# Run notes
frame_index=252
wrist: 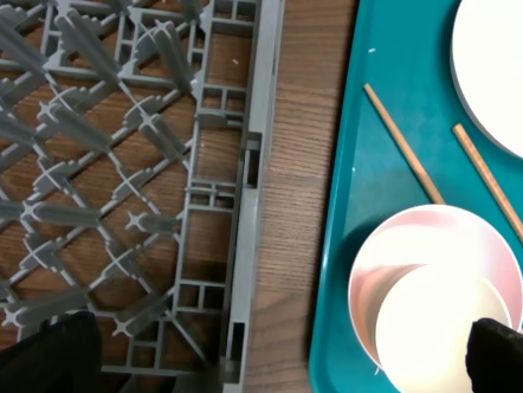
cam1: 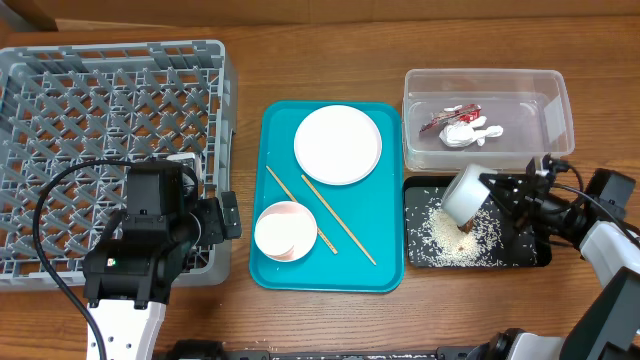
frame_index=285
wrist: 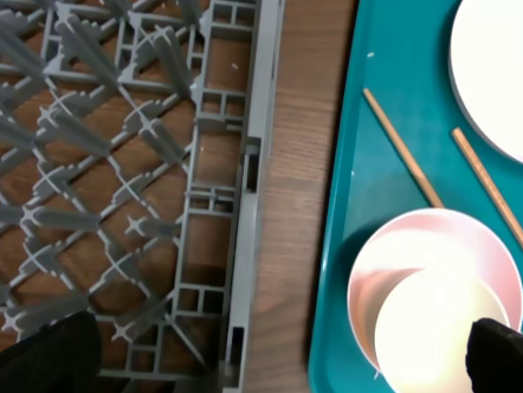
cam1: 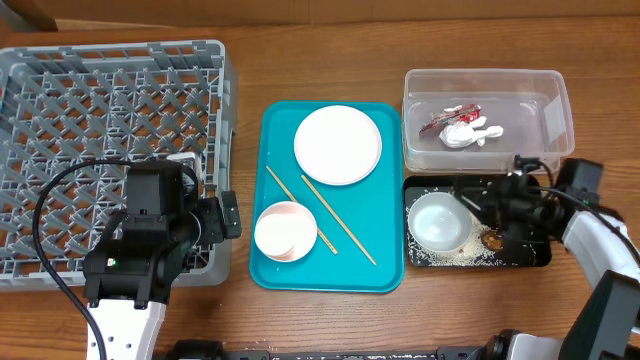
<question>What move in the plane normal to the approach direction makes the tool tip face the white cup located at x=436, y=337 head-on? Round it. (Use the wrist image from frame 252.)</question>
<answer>Right by 8 centimeters, then down by 9 centimeters</answer>
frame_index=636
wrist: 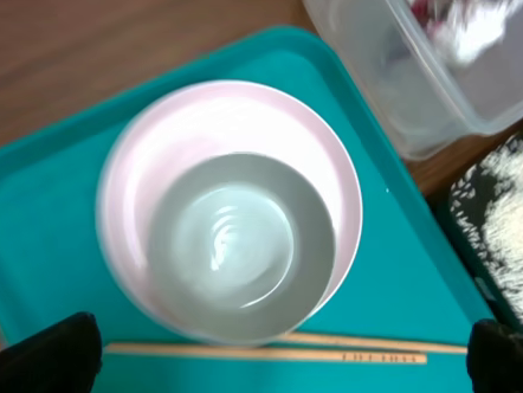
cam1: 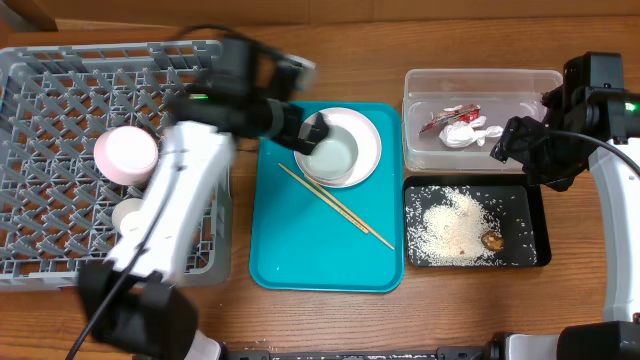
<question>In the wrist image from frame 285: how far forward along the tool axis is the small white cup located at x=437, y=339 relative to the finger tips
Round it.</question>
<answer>9 centimeters</answer>
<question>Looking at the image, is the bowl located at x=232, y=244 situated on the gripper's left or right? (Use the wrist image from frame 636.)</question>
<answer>Left</answer>
